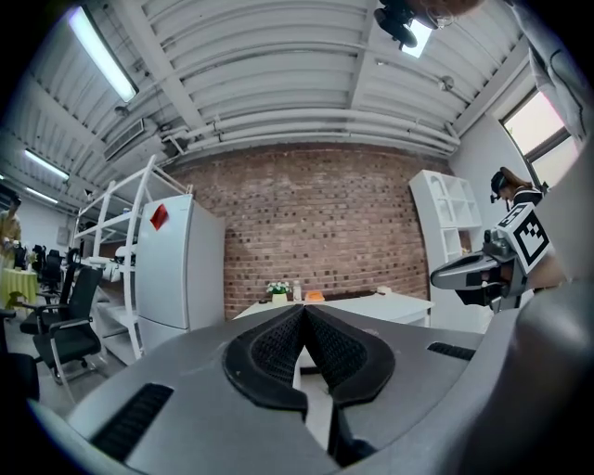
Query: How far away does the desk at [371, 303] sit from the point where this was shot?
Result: 2.9 feet
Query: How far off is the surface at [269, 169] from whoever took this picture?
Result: 4.8 feet
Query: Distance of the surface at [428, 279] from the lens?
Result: 4.0 feet
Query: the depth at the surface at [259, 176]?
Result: 4.7 feet
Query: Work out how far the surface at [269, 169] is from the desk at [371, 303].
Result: 5.3 feet
